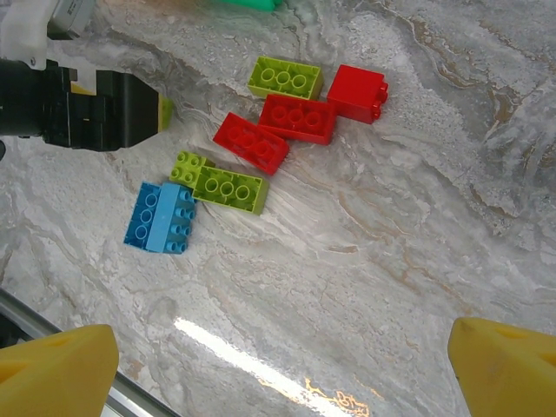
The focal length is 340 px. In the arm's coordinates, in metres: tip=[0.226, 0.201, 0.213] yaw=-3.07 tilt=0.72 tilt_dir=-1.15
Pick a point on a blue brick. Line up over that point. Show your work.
Blue brick: pixel (170, 230)
Going straight down, the gripper lands at: (353, 303)
Error right in the image ~ -0.155 m
Error up in the image ~ 0.066 m
Image right, in the arm's axes = (cos(yaw), sin(yaw)) = (cos(-3.07), sin(-3.07)) = (-0.997, -0.072)
Image up, in the arm's axes = (-sin(yaw), cos(yaw)) = (0.072, -0.997)
Move = error right * image right + error up * image up = -0.155 * (-0.997, -0.072) + 0.066 * (0.072, -0.997) = (0.159, -0.055) m
Goal = tip + move = (0.226, 0.201) + (0.159, -0.055) = (0.385, 0.146) m
Distance to move = sqrt(0.159**2 + (-0.055)**2) = 0.168 m
Already lined up (within 0.02 m)? 0.168 >= 0.02, so no
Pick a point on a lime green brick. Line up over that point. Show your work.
Lime green brick: pixel (274, 76)
Going straight down, the gripper lands at: (353, 303)
Error right in the image ~ -0.054 m
Error up in the image ~ 0.204 m
Image right, in the arm's axes = (cos(yaw), sin(yaw)) = (cos(-3.07), sin(-3.07)) = (-0.997, -0.072)
Image up, in the arm's axes = (-sin(yaw), cos(yaw)) = (0.072, -0.997)
Move = error right * image right + error up * image up = -0.054 * (-0.997, -0.072) + 0.204 * (0.072, -0.997) = (0.069, -0.199) m
Goal = tip + move = (0.226, 0.201) + (0.069, -0.199) = (0.295, 0.002) m
Distance to move = sqrt(0.069**2 + (-0.199)**2) = 0.211 m
Already lined up (within 0.02 m)? 0.211 >= 0.02, so no
